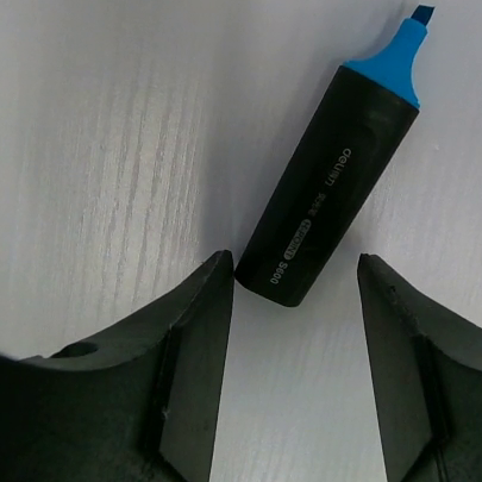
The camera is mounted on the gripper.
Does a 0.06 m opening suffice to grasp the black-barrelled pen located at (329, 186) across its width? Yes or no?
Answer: Yes
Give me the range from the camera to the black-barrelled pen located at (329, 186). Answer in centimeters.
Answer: Looking through the camera, the black-barrelled pen located at (329, 186) is about 13.5 cm away.
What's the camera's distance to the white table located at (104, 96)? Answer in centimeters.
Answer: The camera sees the white table located at (104, 96) at a depth of 13.8 cm.
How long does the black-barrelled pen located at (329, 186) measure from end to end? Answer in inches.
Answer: Judging from the image, the black-barrelled pen located at (329, 186) is about 4.0 in long.
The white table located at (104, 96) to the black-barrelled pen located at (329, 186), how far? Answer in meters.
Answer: Taking depth into account, the white table located at (104, 96) and the black-barrelled pen located at (329, 186) are 0.072 m apart.
